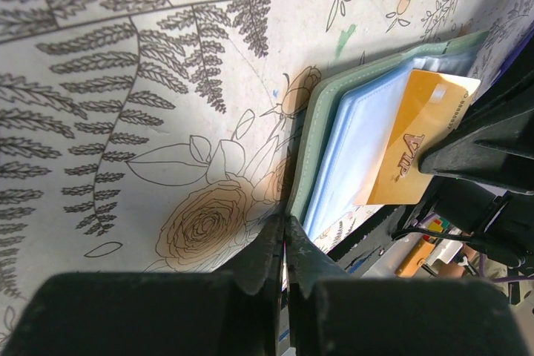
If the robot picked up the green cover at (331, 89), it would carry it to the orange-yellow rectangular card by moving it to the right in the frame.
the depth move for the green cover at (331, 89) to reach the orange-yellow rectangular card, relative to the camera, is farther
